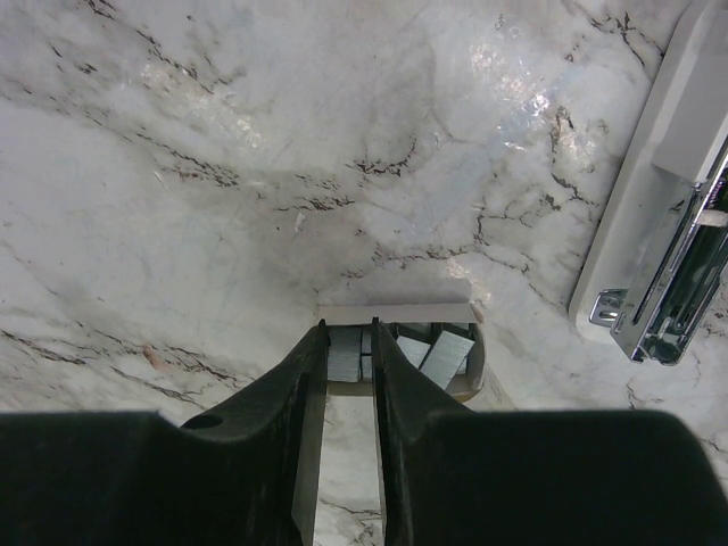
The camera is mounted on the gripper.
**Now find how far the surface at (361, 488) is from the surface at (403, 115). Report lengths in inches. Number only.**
6.6

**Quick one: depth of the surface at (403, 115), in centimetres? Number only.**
12.6

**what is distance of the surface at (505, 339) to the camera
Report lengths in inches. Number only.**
6.5

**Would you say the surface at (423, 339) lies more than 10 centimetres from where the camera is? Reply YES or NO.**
YES

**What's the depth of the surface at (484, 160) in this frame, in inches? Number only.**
5.2

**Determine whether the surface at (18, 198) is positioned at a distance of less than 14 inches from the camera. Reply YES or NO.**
YES

